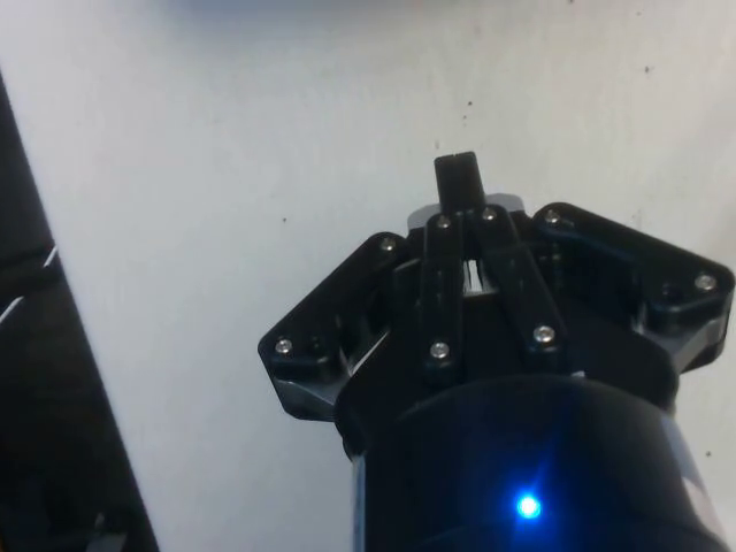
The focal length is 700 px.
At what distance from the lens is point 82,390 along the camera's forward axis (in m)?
1.521

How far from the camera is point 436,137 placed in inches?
17.49

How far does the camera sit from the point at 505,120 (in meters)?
0.433

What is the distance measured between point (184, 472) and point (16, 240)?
3.449ft

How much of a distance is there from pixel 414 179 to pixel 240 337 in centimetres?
17.3

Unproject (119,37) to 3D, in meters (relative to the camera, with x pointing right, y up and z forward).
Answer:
(-0.167, 0.167, 0.471)

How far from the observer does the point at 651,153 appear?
16.53 inches

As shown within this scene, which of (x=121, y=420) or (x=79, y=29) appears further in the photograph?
(x=121, y=420)

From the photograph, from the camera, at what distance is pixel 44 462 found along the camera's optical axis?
159.4 centimetres

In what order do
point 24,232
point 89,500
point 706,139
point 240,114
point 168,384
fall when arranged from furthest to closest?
point 89,500 > point 24,232 > point 168,384 > point 240,114 > point 706,139

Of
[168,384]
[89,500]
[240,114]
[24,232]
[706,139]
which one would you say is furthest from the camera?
[89,500]

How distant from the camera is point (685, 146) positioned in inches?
16.33

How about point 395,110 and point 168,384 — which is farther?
point 168,384

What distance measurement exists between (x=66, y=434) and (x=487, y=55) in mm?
1434

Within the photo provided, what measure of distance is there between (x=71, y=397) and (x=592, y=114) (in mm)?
1399

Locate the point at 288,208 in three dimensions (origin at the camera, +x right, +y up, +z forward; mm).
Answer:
(-56, 55, 478)

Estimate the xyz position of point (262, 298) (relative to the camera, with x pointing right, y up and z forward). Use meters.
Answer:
(-0.077, -0.007, 0.500)

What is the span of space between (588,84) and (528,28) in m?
0.049

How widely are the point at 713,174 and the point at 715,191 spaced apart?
0.41 inches

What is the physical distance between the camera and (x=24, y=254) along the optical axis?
1287mm

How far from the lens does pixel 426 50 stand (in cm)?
43.2

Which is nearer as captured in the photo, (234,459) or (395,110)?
(395,110)

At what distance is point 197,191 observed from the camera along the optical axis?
0.489 meters
